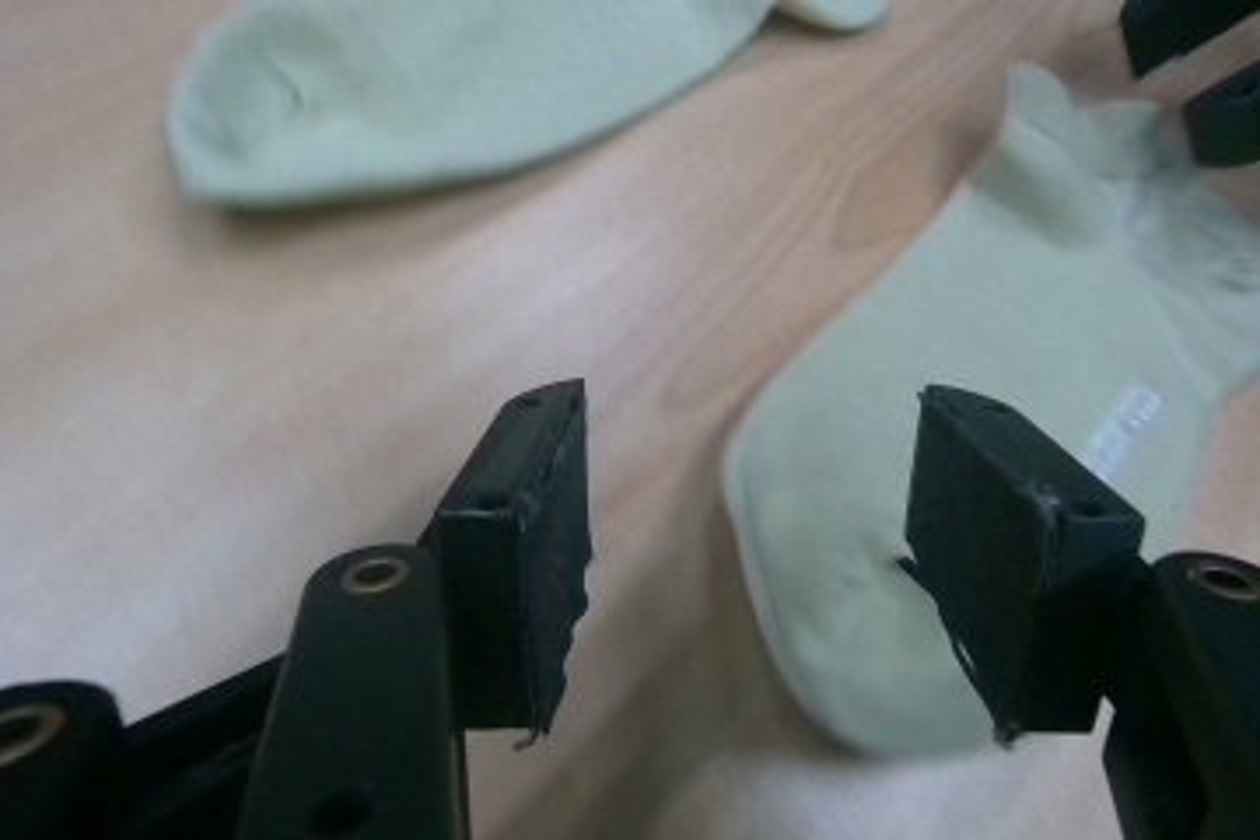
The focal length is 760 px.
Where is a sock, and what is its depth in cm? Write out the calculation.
Position in the image: (369, 96)
Edges: (169, 103), (656, 103)
Size in the image = 656 - 169 = 487 px
Physical size ≈ 9.8 cm
Distance = focal length × physical size / size in the image = 760 × 9.8 / 487 = 15.3 cm
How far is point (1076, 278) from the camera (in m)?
0.18
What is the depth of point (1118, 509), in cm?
7.2
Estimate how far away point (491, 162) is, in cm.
16.1
